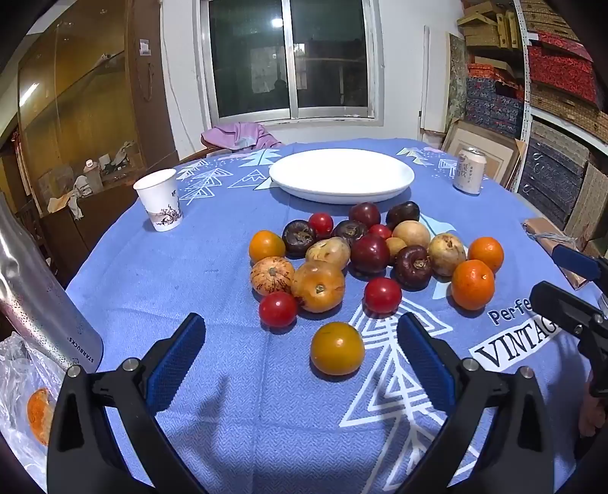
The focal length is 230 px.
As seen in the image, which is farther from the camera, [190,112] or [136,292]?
[190,112]

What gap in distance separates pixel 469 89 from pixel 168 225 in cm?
192.1

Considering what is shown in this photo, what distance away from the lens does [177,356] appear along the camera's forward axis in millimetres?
77

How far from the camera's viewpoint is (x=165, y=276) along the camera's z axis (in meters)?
0.242

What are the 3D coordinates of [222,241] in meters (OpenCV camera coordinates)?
(-0.101, -0.012, 0.292)

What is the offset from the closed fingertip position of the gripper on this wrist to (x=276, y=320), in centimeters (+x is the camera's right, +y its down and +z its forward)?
(-1.8, 1.9, 4.3)

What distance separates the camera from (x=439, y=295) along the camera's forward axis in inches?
7.76

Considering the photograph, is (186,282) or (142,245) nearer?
(186,282)

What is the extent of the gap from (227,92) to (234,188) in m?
1.309

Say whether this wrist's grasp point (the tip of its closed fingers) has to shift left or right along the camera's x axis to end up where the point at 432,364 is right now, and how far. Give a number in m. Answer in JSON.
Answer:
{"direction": "right", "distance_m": 0.050}

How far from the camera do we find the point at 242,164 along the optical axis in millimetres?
542

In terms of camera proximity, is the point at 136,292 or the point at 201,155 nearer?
the point at 136,292

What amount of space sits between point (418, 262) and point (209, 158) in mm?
640

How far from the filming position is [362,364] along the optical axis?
155 millimetres

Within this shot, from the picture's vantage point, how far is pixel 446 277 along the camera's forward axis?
0.707ft

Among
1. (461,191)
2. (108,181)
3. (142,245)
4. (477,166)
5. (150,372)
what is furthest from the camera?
(108,181)

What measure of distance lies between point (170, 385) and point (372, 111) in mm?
1740

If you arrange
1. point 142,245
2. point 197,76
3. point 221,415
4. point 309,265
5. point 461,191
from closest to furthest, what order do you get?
1. point 221,415
2. point 309,265
3. point 142,245
4. point 461,191
5. point 197,76

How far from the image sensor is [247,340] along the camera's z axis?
0.586 ft

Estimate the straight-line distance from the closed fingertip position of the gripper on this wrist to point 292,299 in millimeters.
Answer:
53

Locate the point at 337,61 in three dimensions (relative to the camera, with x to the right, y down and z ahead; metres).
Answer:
(0.244, -1.254, 1.163)

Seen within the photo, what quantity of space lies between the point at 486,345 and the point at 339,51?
1.708 meters

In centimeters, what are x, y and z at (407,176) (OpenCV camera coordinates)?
(19.0, -13.2, 37.1)

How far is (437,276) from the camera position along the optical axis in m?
0.218

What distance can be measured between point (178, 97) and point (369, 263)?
5.099 feet

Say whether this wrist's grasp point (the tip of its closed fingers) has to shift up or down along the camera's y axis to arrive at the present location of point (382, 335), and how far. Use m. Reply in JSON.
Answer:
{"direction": "down", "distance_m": 0.034}

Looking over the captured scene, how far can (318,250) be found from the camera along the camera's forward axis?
0.721 feet
